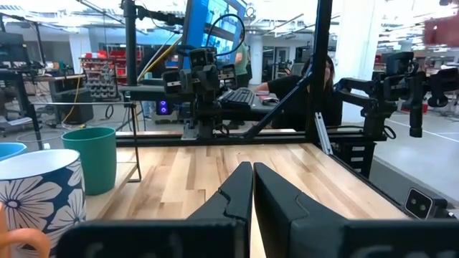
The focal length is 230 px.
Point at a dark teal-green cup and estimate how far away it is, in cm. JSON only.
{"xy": [93, 140], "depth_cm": 36.5}
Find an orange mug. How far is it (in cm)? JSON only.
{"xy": [31, 236], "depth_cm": 19.3}
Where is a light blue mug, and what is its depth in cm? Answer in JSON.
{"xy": [11, 149], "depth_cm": 33.5}
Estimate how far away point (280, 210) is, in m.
0.07
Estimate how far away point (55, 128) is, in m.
3.52
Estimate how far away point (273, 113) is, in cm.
75.5
